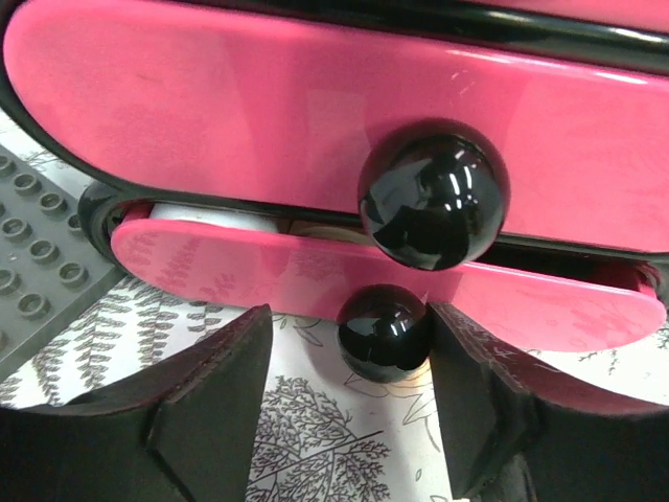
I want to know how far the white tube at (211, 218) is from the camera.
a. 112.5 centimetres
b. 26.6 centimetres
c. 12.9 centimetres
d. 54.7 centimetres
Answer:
c. 12.9 centimetres
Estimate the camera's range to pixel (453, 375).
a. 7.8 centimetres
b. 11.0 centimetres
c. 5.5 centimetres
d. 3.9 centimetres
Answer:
b. 11.0 centimetres
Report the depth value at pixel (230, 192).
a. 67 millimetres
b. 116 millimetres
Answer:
b. 116 millimetres
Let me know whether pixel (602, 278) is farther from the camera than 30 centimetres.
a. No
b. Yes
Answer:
a. No
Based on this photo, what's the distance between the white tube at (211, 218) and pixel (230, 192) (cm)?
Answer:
1.6 centimetres
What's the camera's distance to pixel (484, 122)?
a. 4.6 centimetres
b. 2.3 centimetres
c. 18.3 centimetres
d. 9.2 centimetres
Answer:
d. 9.2 centimetres
